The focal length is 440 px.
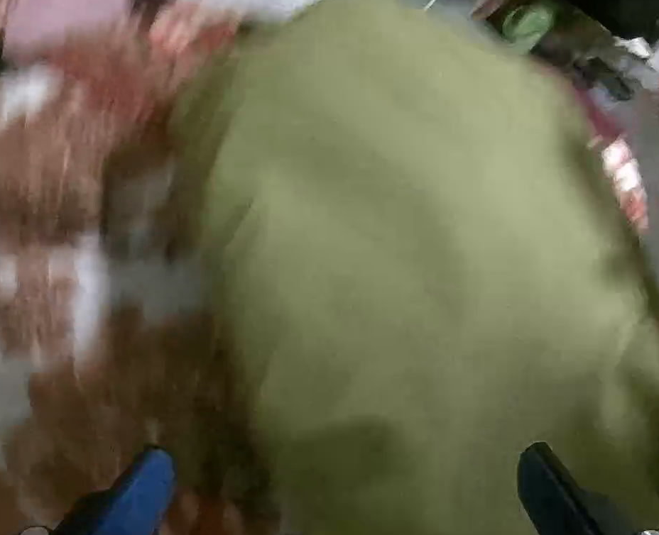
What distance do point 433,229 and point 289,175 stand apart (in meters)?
0.065

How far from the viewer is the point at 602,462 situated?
7.53 inches

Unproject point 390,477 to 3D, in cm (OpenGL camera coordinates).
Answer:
(2.1, -7.3, -14.0)

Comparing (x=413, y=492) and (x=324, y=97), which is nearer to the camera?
(x=413, y=492)

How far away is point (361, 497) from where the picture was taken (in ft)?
0.452

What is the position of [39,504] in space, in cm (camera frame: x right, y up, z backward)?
(-20.4, -15.3, -21.9)

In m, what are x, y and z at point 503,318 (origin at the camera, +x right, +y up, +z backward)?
(0.078, -0.022, -0.184)

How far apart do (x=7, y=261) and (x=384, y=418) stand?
0.330 metres

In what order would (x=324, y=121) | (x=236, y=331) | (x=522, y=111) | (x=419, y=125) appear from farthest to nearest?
(x=522, y=111), (x=419, y=125), (x=324, y=121), (x=236, y=331)

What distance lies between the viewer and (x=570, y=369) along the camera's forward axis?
0.200m

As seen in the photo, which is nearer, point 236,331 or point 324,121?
point 236,331

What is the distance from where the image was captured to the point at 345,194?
182 millimetres

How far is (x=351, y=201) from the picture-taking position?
18.1 centimetres

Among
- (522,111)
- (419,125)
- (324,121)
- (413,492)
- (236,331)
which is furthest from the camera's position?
(522,111)

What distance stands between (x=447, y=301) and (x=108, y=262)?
0.268 m

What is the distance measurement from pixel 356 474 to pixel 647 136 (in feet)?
9.965

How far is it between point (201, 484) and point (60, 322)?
0.161 meters

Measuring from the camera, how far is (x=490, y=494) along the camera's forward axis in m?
0.145

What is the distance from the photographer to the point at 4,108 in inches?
14.09

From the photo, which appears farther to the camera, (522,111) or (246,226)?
(522,111)

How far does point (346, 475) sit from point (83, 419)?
21.8 cm

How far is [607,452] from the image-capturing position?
196 millimetres

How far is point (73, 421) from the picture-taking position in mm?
256
